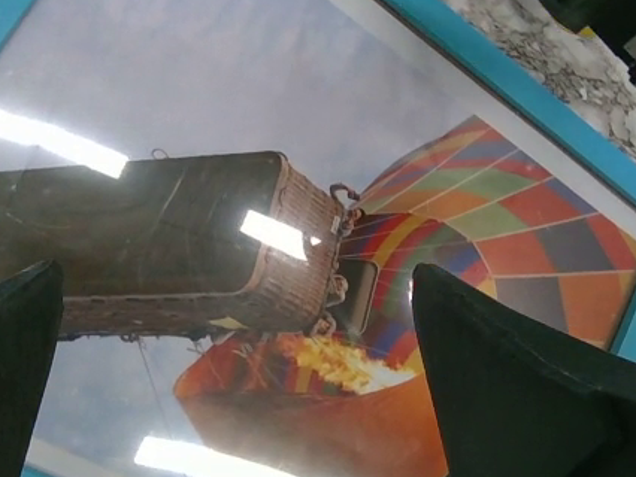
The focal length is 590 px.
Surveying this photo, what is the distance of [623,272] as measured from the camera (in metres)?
0.407

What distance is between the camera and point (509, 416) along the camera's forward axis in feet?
0.315

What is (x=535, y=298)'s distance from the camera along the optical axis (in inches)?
14.93

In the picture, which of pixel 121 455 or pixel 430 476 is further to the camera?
pixel 430 476

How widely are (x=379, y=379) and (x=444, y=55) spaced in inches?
7.47

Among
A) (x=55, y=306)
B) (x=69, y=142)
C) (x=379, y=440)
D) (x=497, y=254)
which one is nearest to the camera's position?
(x=55, y=306)

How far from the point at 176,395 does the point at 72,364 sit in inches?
2.09

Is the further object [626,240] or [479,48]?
[626,240]

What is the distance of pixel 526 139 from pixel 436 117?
0.216ft

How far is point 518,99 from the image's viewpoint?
1.185ft

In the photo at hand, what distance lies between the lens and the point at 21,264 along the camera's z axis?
0.257 m

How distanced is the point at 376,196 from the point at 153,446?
0.175 metres

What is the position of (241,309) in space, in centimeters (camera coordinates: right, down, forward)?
(-4.0, 3.6, 30.1)

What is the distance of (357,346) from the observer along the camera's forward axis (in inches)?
12.99

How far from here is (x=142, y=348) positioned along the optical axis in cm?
28.1

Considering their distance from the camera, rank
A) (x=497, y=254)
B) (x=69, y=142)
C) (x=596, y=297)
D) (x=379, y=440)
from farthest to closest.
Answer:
(x=596, y=297)
(x=497, y=254)
(x=379, y=440)
(x=69, y=142)

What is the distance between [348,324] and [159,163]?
0.134 m

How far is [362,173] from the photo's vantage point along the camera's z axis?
32.7 cm

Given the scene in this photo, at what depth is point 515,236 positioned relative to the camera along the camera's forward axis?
0.371 meters

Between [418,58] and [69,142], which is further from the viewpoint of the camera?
[418,58]

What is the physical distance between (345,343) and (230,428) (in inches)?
2.99

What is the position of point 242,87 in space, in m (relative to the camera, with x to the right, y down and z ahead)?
(-0.039, -0.078, 0.297)

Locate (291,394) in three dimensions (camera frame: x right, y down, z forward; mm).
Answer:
(-14, 82, 314)
